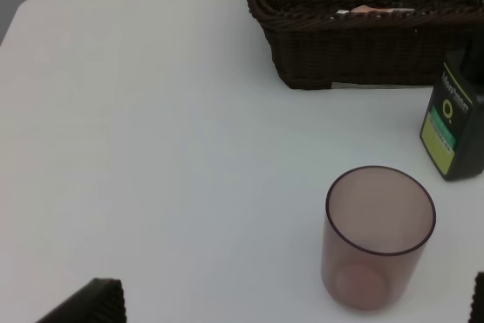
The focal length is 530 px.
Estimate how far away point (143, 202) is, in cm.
43.9
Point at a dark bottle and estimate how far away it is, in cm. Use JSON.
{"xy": [467, 117], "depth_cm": 40.3}
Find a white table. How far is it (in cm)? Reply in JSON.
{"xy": [132, 125], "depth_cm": 49.7}
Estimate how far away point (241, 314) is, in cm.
37.7
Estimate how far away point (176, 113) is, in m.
0.511
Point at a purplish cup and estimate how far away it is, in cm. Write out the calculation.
Location: (379, 238)
Edge pixels: (373, 311), (383, 167)
Size in pixels = sqrt((383 - 373)**2 + (311 - 167)**2) = 144 px
Physical size ~ 10.2 cm
Distance = focal length * physical size / size in pixels = 530 * 10.2 / 144 = 37.5 cm
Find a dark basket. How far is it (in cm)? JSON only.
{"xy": [296, 47], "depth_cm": 47.9}
